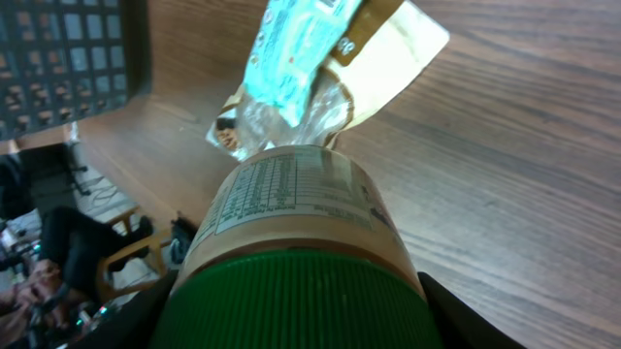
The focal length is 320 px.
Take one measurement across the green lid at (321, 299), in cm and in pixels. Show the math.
True span ≈ 5.3 cm
Edges: (170, 299), (421, 299)
Span in the image = 421 - 170 = 251 px
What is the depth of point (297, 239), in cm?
6.4
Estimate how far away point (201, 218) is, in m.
0.52
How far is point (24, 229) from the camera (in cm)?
288.3
